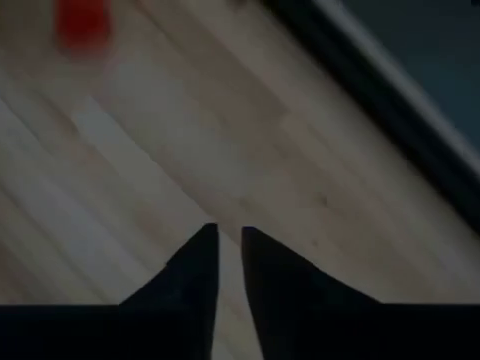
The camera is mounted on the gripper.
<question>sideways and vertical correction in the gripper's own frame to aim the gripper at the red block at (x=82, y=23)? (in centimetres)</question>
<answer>left 9.4 cm and up 8.0 cm</answer>
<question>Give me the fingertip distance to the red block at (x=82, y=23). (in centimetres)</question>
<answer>19.5 cm</answer>
